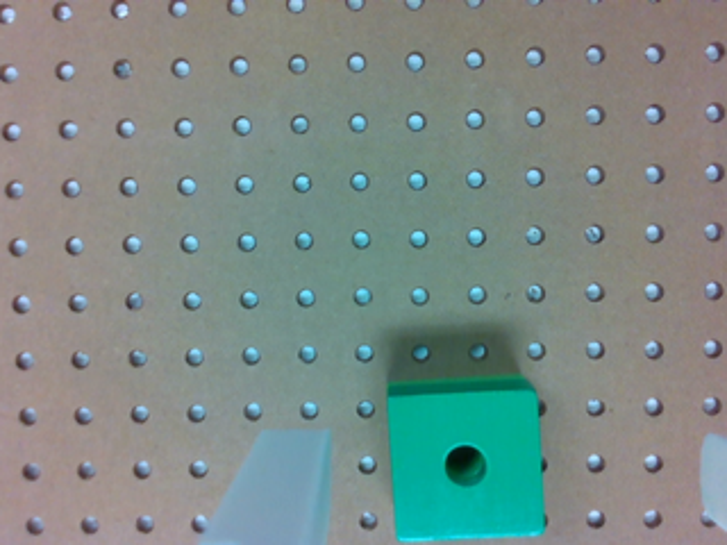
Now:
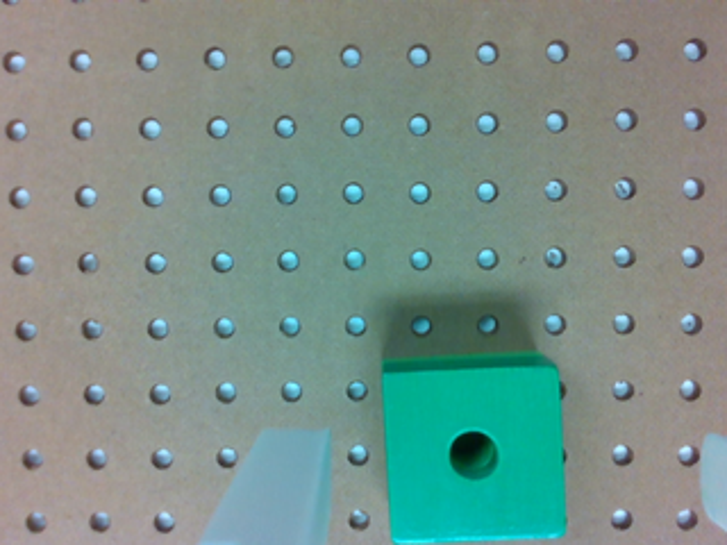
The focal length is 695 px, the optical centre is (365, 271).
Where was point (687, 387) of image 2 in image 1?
[651, 404]
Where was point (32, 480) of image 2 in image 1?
[87, 488]
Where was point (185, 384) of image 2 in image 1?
[217, 405]
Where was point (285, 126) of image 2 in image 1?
[302, 182]
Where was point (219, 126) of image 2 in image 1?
[245, 183]
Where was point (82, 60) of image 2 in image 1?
[127, 127]
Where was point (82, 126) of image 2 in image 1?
[128, 184]
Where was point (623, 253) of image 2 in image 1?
[594, 289]
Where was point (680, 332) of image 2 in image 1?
[644, 357]
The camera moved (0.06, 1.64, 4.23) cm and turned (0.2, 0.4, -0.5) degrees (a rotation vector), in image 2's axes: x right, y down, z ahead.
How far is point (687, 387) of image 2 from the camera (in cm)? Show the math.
In image 1: (651, 404)
Lens distortion: small
Corrected for the turn = (651, 404) rotated by (-0.2, -0.4, 0.5) degrees = (644, 409)
Shift in x = 644 - 687 = -43 px
Pixels from centre = 644 - 365 = 279 px
Depth = (focal length · move right - pixels from centre · move ahead) / shift = (695 · 0.06 - 279 · 4.23) / (-43) = (41.7 - 1180.17) / (-43) = -1138.47 / (-43) = 26.5 cm
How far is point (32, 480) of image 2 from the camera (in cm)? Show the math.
In image 1: (87, 488)
Lens distortion: small
Corrected for the turn = (87, 488) rotated by (-0.2, -0.4, 0.5) degrees = (79, 489)
Shift in x = 79 - 32 = 47 px
Pixels from centre = 79 - 365 = -286 px
Depth = (focal length · move right - pixels from centre · move ahead) / shift = (695 · 0.06 - (-286) · 4.23) / 47 = (41.7 - (-1209.78)) / 47 = 1251.48 / 47 = 26.6 cm
